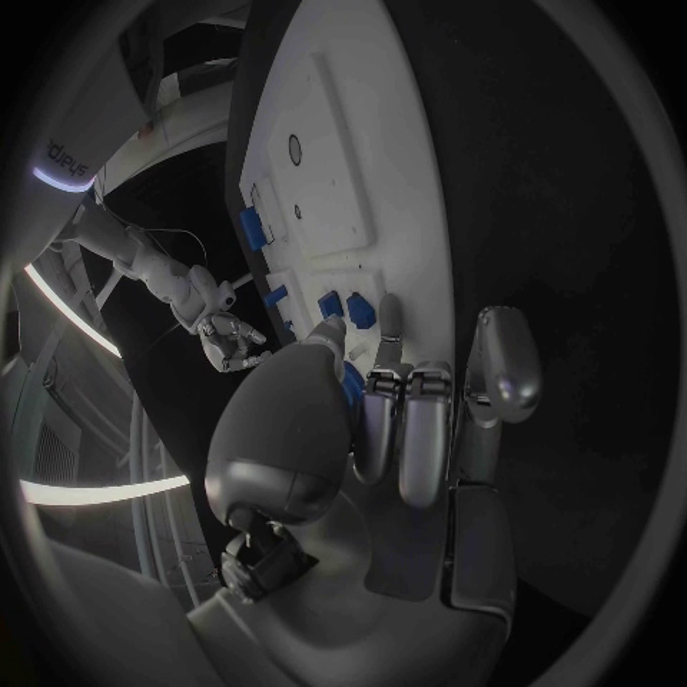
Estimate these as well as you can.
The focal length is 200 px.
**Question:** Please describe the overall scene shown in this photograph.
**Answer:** A wide, circular view shows a metallic robotic hand in the foreground reaching towards small blue pieces on a pale work surface. A second robotic arm with a hand is visible on the left, near bright curved strips of light. The surroundings are mostly dark.

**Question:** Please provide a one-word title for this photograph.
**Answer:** Robotics

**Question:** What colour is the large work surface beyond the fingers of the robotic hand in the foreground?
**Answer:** The work surface is white.

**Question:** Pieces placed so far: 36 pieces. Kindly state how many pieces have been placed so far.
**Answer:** 36 pieces.

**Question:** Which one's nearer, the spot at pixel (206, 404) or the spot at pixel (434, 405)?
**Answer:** The spot at pixel (434, 405).

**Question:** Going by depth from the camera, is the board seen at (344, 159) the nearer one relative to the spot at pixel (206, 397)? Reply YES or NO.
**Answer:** YES.

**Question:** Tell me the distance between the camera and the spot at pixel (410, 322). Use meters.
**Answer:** 0.136 meters.

